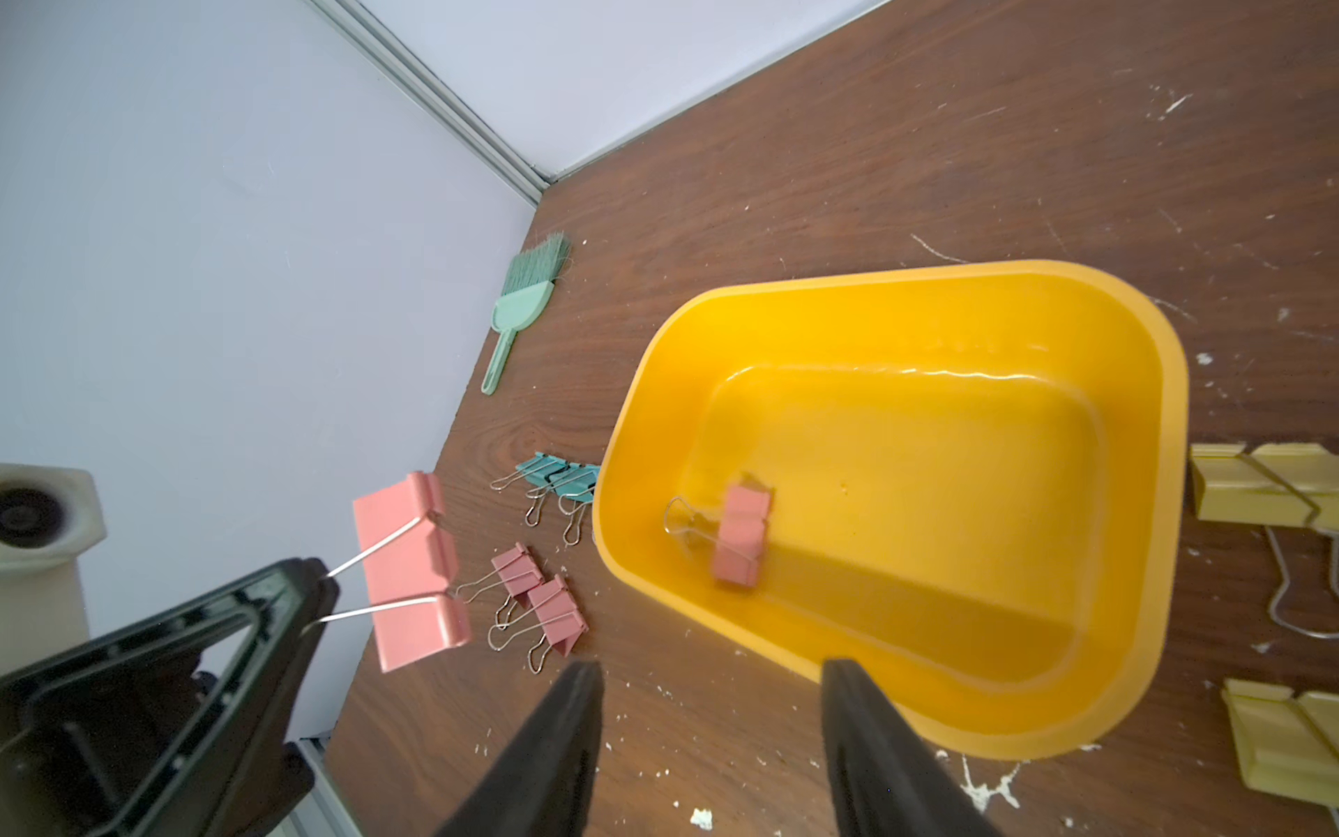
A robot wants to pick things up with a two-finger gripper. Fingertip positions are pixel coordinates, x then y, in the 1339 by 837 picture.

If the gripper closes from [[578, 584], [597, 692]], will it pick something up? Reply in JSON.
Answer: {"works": false, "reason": "slips"}

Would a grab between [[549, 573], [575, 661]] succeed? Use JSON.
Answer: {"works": true}

